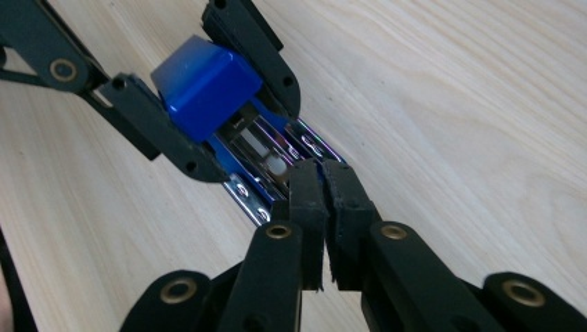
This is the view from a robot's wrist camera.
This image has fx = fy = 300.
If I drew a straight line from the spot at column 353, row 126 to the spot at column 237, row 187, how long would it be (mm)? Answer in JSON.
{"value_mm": 75}
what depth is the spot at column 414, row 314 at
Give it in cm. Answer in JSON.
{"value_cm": 4.5}
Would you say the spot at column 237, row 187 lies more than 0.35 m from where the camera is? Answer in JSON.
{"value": false}
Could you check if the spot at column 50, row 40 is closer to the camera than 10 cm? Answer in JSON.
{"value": true}
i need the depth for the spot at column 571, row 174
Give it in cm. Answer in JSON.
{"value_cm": 14.9}
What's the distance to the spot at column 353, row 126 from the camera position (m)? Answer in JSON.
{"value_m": 0.175}
